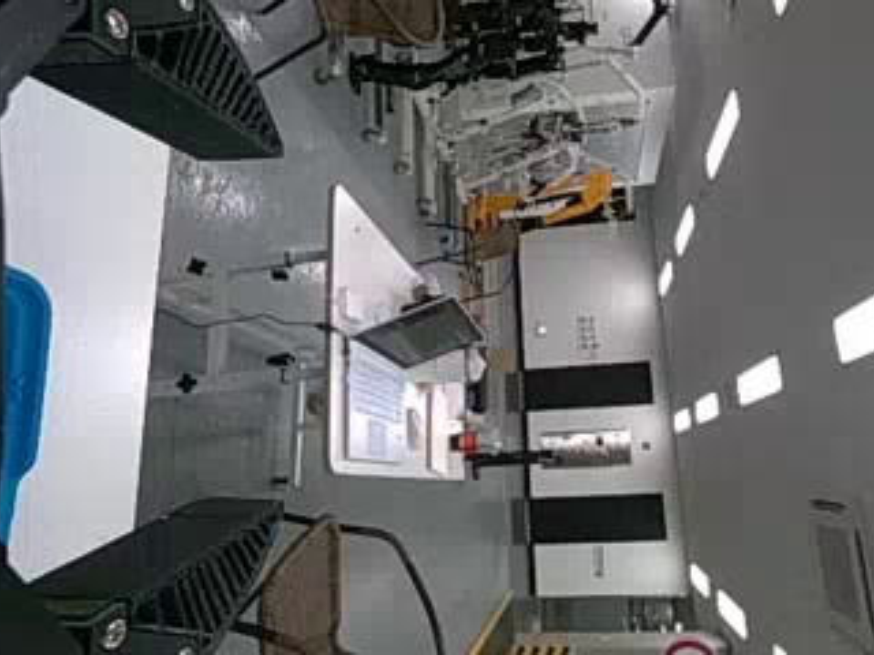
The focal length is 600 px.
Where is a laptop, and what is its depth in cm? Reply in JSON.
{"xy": [432, 331], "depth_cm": 134.7}
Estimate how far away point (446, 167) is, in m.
5.60
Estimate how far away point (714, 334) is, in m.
6.63
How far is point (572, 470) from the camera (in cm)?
941.7
